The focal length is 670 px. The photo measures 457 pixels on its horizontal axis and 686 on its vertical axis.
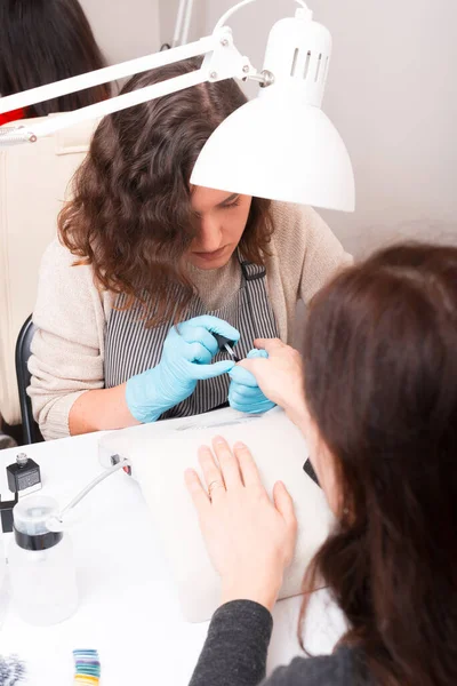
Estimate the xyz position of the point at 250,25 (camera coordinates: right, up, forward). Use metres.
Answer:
(0.07, 0.97, 2.05)

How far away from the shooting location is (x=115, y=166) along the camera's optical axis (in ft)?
3.54

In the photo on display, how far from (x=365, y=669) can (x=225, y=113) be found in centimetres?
82

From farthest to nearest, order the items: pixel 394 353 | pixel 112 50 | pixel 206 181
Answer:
pixel 112 50 → pixel 206 181 → pixel 394 353

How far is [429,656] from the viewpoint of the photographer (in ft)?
1.84

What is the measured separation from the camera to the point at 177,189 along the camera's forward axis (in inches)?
40.9

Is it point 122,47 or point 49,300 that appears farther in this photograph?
point 122,47

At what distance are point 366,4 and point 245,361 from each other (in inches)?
38.9

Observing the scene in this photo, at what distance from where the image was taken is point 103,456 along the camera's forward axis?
1021 millimetres

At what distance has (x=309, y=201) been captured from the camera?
2.08 feet

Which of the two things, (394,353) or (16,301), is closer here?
(394,353)

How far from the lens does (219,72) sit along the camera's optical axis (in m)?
0.67

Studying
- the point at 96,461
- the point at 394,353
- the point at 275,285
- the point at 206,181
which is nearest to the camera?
the point at 394,353

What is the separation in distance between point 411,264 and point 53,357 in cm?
83

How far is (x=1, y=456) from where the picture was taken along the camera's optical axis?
108cm

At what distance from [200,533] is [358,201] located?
1.17 m

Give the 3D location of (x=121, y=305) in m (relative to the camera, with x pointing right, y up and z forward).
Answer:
(-0.20, 0.07, 1.23)

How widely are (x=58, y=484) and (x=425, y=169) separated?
106 centimetres

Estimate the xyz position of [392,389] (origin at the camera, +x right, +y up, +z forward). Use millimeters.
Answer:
(128, -36, 523)

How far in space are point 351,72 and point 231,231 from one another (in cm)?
76

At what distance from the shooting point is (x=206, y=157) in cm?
69

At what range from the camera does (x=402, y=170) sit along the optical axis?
5.21 feet

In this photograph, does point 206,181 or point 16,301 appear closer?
point 206,181
